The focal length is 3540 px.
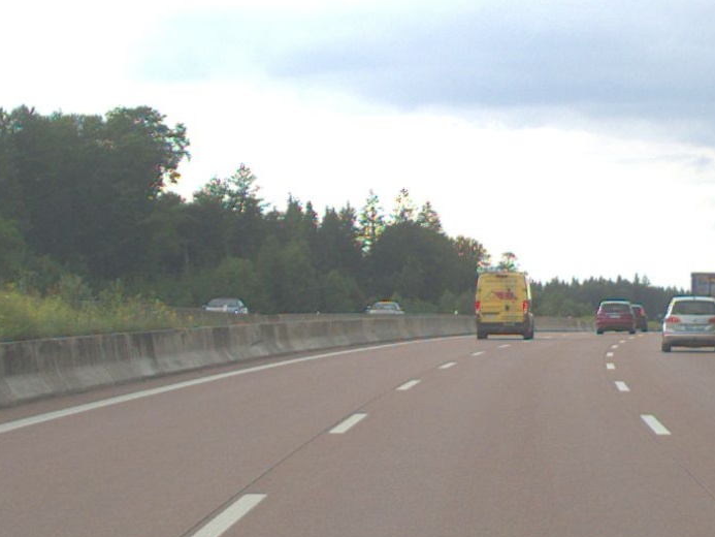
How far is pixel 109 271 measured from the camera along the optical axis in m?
65.2

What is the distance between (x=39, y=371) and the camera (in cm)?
4638

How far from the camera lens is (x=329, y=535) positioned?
21486 millimetres

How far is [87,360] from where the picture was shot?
50.7 m

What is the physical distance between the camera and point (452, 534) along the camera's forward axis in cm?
2160

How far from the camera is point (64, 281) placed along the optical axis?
191 feet

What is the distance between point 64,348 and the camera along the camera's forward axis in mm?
49020

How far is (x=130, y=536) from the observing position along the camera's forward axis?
69.6ft

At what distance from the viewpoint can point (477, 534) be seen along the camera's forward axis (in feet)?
70.9
